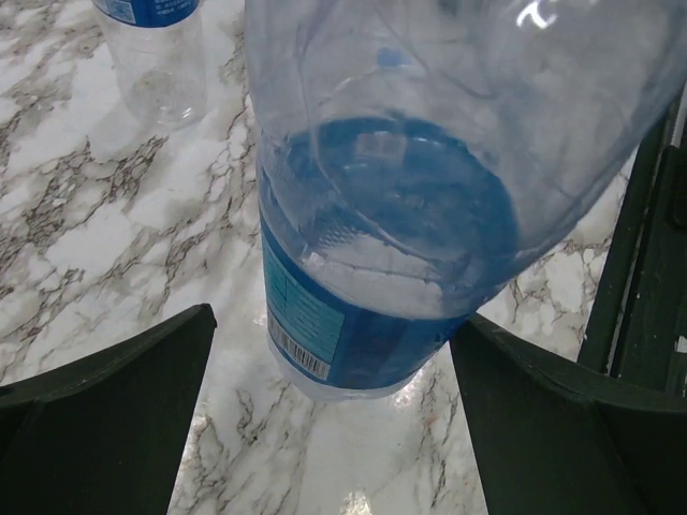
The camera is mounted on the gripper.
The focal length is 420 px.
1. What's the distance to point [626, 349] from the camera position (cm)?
35.5 cm
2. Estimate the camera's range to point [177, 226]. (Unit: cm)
30.9 cm
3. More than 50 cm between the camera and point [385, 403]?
No
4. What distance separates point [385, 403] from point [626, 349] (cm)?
22.1 cm
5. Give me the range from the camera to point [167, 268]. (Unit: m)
0.297 m
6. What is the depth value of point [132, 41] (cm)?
26.0 cm
